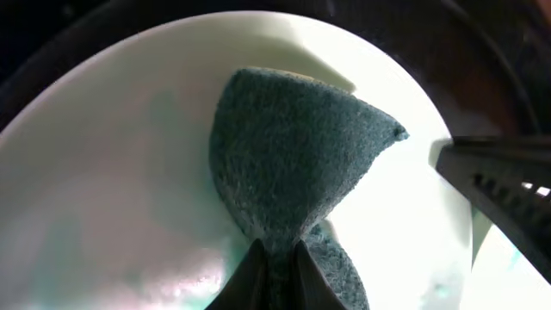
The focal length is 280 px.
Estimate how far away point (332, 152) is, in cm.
9.0
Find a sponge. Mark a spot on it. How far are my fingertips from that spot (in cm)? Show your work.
Where the fingertips would meet: pixel (274, 254), depth ≈ 9.5 cm
Sponge: pixel (301, 137), depth ≈ 9.0 cm
Forward = object depth − fingertip depth = 9.0 − 9.5 = -0.5 cm
Right of the fingertips ≈ 0.9 cm
Down from the fingertips ≈ -4.0 cm
Total distance = √(forward² + right² + down²) = √((-0.5)² + 0.9² + (-4.0)²) = 4.1 cm
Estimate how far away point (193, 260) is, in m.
0.111
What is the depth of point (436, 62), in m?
0.146
